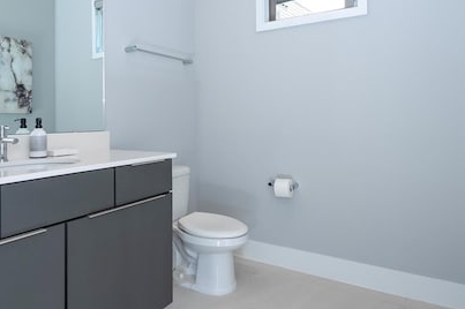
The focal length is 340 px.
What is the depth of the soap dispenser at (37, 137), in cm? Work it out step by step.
Edges: (38, 117), (38, 158)
Physical size ≈ 20.3 cm
Apparent size = 158 - 117 = 41 px
Distance = focal length × physical size / apparent size = 340 × 20.3 / 41 = 168.3 cm
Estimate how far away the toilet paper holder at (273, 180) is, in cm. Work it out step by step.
Edges: (268, 181), (298, 186)
Physical size ≈ 22.2 cm
Apparent size = √((298 - 268)² + (186 - 181)²) = 30 px
Distance = focal length × physical size / apparent size = 340 × 22.2 / 30 = 251.6 cm
